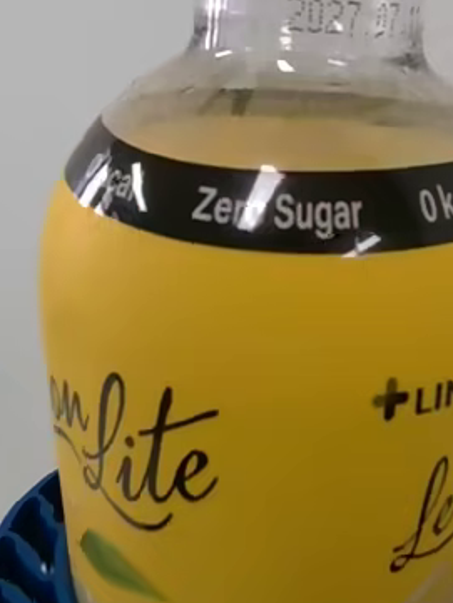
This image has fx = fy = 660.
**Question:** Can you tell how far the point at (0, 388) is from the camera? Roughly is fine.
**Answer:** 405 mm

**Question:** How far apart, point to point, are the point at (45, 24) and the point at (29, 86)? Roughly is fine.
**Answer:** 31 mm

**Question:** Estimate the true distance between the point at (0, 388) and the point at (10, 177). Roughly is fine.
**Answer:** 133 mm

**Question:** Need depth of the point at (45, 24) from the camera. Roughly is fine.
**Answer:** 299 mm

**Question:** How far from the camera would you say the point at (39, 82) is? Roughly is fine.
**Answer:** 311 mm

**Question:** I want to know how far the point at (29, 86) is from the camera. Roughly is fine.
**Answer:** 314 mm

